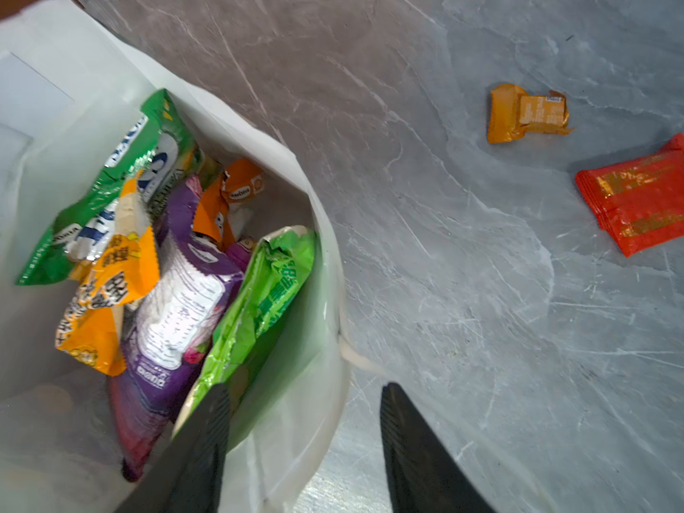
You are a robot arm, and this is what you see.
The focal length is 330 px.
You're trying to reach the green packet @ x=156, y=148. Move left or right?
Left, judging by the image.
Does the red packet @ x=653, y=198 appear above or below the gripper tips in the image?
In the image, the red packet @ x=653, y=198 is above the gripper tips.
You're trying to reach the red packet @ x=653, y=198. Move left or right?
Right, judging by the image.
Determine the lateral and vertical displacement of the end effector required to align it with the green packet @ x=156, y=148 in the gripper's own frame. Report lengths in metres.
The gripper should go 0.088 m left and 0.032 m up.
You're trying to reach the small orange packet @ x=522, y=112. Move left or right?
Right, judging by the image.
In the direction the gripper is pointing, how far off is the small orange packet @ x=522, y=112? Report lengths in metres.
Close to 0.293 m.
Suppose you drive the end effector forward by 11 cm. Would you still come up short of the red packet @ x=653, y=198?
yes
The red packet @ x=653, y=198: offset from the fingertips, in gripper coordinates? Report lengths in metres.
In the end effector's own frame, reaching the red packet @ x=653, y=198 takes a move of 0.327 m right, 0.035 m down and 0.209 m forward.
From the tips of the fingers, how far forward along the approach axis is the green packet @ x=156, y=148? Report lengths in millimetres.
134 mm forward.
